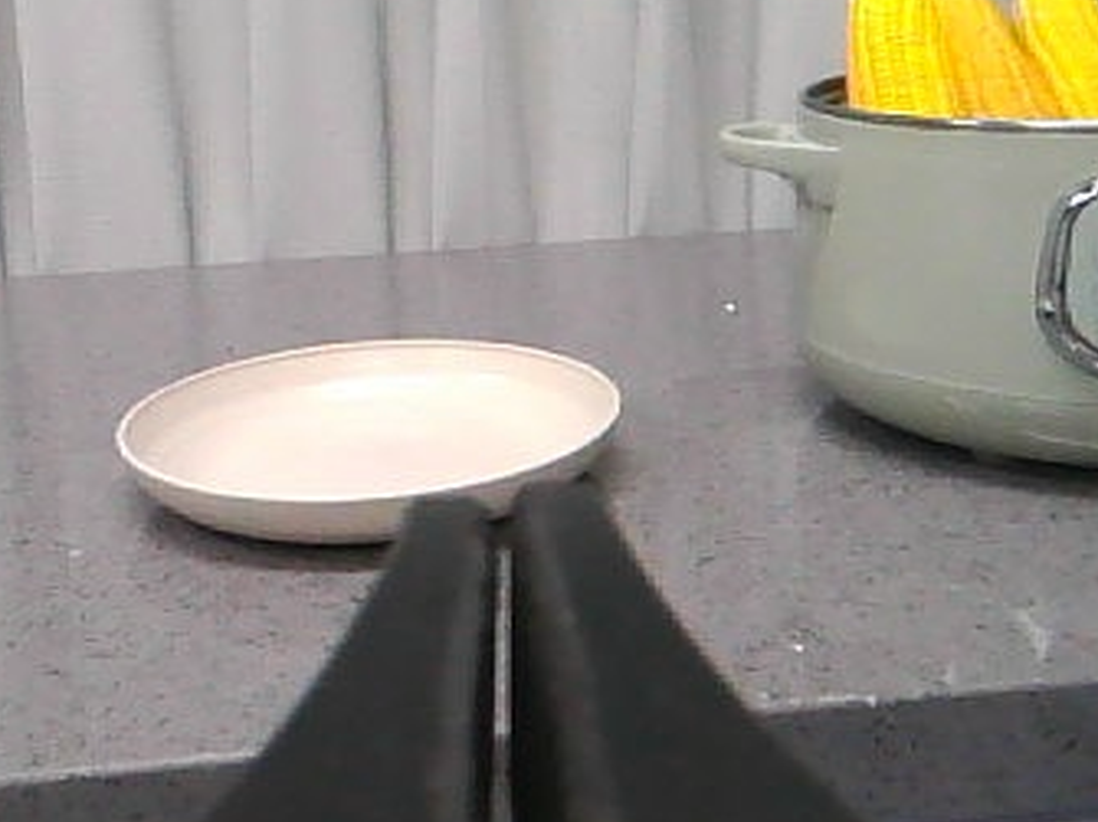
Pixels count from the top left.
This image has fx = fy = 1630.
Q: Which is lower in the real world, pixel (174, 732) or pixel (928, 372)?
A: It's pixel (174, 732).
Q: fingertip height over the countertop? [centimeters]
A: The drop is 17.1cm.
